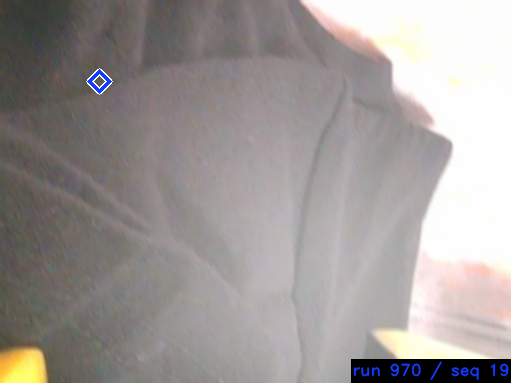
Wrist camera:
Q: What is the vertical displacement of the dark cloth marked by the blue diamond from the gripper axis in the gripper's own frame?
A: Up by 34 mm.
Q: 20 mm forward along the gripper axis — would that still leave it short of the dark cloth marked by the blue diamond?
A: Yes.
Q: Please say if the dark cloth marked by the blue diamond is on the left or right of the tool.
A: Left.
